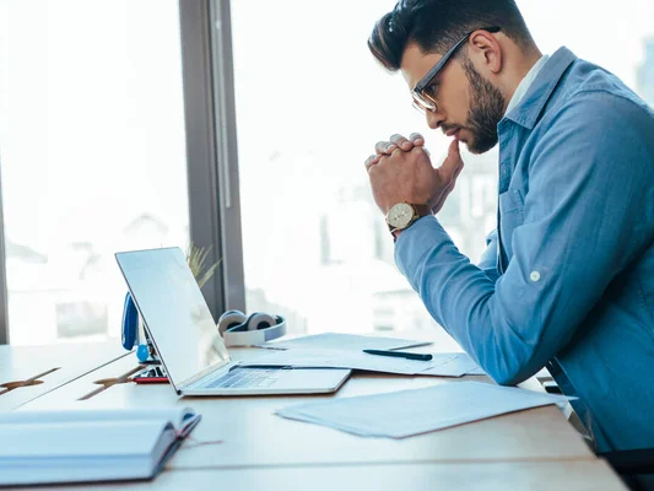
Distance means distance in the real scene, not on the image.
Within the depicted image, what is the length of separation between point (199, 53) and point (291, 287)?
2.91 feet

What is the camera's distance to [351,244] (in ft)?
9.38

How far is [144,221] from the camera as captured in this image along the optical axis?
2.87m

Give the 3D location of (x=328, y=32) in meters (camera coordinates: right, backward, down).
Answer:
(0.00, -2.86, -0.76)

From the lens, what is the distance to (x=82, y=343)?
2.19 m

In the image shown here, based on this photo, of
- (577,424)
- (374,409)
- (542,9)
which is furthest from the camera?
(542,9)

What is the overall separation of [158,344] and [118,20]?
1.94 metres

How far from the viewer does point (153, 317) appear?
1289 millimetres

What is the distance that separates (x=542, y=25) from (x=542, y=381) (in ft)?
5.35

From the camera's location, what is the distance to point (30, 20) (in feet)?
9.43

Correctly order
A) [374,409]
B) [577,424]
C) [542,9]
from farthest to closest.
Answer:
[542,9] → [577,424] → [374,409]

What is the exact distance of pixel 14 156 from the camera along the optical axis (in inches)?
113

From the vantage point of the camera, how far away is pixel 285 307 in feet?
9.50

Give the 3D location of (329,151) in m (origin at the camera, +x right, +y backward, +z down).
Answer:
(0.01, -2.84, -0.33)

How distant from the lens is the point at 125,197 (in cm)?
286

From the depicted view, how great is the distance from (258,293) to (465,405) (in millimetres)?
1851

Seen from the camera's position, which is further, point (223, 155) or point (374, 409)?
point (223, 155)

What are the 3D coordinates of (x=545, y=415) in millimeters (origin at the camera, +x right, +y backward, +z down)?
(279, -1024, 217)

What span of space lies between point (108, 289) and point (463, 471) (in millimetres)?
2279

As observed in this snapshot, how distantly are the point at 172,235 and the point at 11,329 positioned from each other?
67cm

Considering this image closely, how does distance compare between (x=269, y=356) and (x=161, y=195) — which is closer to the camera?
(x=269, y=356)

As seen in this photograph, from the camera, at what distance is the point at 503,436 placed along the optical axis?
93cm
